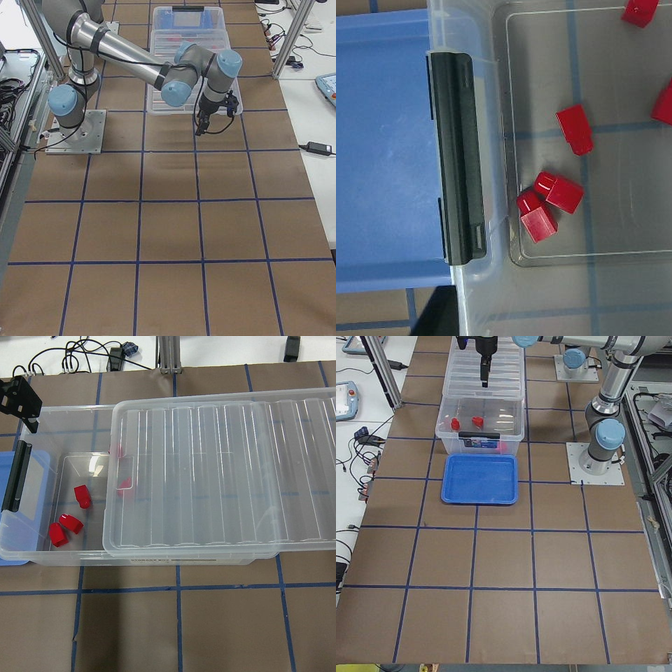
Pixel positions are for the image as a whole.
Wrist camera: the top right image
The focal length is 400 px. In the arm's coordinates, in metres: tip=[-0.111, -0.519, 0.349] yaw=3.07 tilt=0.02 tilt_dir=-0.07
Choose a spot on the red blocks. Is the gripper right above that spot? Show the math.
Red blocks: pixel (561, 192)
Where the gripper would land: (564, 164)
Gap right in the image ≈ -0.004 m
Gap up in the image ≈ -0.029 m
Image right, in the arm's axes = (cos(yaw), sin(yaw)) = (cos(3.07), sin(3.07)) = (-0.997, 0.072)
Image up, in the arm's axes = (-sin(yaw), cos(yaw)) = (-0.072, -0.997)
Move = gap right · image right + gap up · image up = -0.004 · (-0.997, 0.072) + (-0.029) · (-0.072, -0.997) = (0.006, 0.029) m
Target = tip + move = (-0.111, -0.519) + (0.006, 0.029) = (-0.105, -0.490) m
Length of the move = √(0.006² + 0.029²) = 0.030 m
Lined up (within 0.02 m)? 0.030 ≥ 0.02, so no
